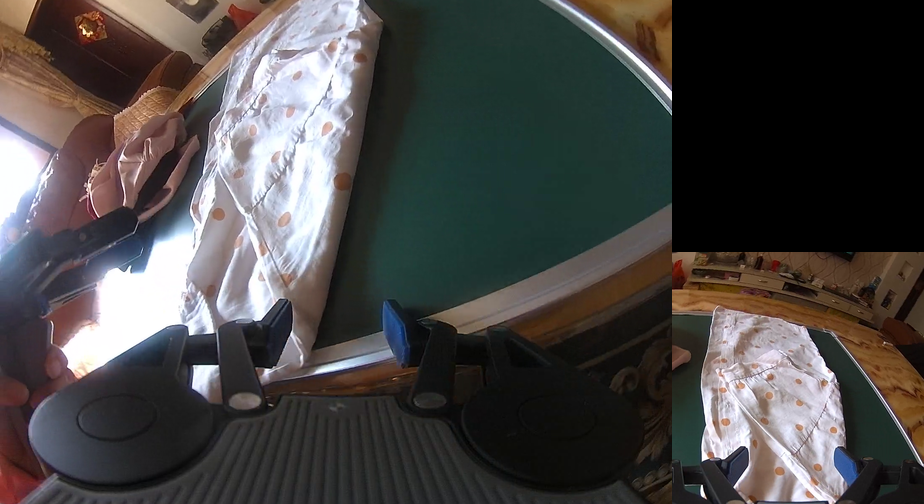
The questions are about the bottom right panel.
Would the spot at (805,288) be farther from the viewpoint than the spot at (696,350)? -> Yes
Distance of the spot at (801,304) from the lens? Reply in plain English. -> It's 2.16 m away.
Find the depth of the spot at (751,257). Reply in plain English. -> That's 1.80 m.
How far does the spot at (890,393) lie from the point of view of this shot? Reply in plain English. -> It's about 0.56 m away.
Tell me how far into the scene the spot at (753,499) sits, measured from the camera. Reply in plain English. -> 0.19 m or so.
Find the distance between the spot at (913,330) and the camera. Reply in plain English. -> The camera is 1.67 m from the spot at (913,330).
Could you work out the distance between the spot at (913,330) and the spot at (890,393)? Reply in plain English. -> About 1.52 m.
